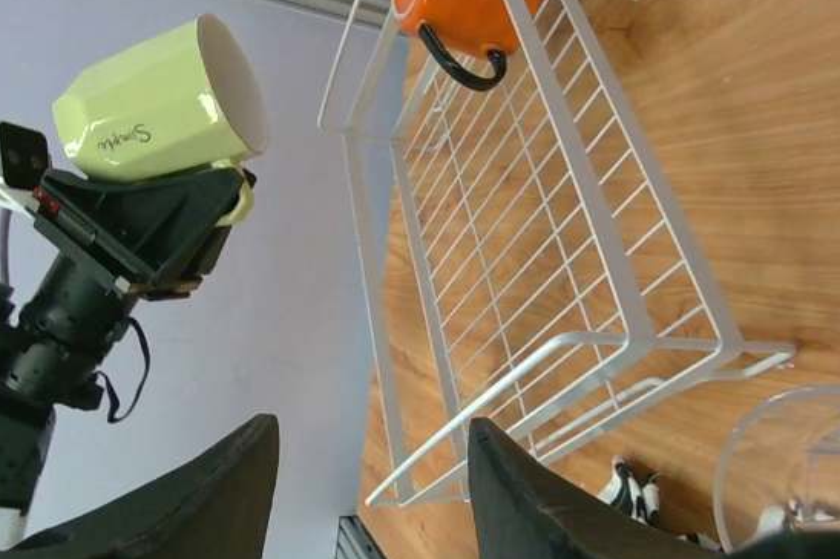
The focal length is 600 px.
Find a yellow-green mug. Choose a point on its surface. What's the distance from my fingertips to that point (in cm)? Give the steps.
Where the fingertips would meet: at (371, 431), depth ~ 14.9 cm
Yellow-green mug: at (172, 104), depth ~ 32.8 cm
Ahead = object depth - fingertip depth = 32.8 - 14.9 = 17.9 cm
Right of the fingertips ~ -11.8 cm
Down from the fingertips ~ -15.7 cm
Total distance = sqrt(ahead**2 + right**2 + down**2) = sqrt(17.9**2 + (-11.8)**2 + (-15.7)**2) = 26.6 cm
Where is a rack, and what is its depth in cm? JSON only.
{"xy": [570, 304], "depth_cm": 41.8}
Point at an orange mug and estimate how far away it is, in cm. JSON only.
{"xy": [465, 20], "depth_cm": 41.7}
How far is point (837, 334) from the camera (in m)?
0.270
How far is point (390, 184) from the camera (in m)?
0.845
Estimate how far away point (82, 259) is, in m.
0.359
